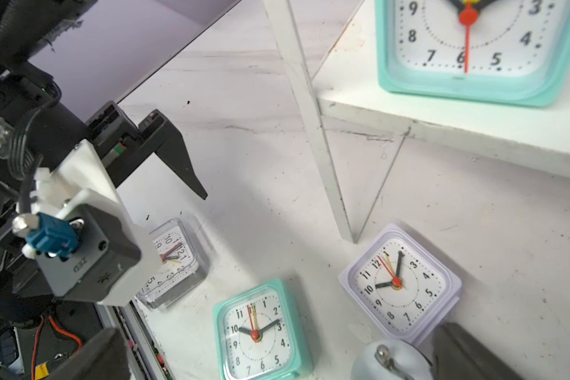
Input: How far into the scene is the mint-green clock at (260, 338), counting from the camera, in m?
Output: 0.233 meters
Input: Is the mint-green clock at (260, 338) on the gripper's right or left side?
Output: Left
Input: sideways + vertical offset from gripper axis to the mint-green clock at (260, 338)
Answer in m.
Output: Left: 0.013 meters / down: 0.125 meters
